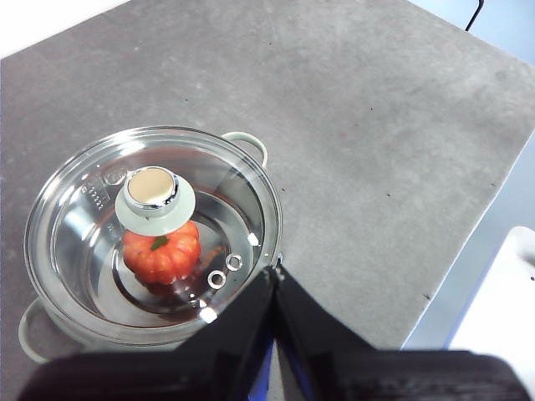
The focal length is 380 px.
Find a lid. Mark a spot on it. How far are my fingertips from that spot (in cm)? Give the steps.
Where the fingertips would meet: pixel (273, 277), depth ≈ 13.3 cm
Lid: pixel (142, 181), depth ≈ 33.2 cm
Forward = object depth - fingertip depth = 33.2 - 13.3 = 19.9 cm
Right of the fingertips ≈ -11.4 cm
Down from the fingertips ≈ -4.4 cm
Straight-line distance = √(forward² + right² + down²) = √(19.9² + (-11.4)² + (-4.4)²) = 23.4 cm
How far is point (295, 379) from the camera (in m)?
0.09
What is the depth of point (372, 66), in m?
0.74
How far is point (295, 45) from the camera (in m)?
0.76
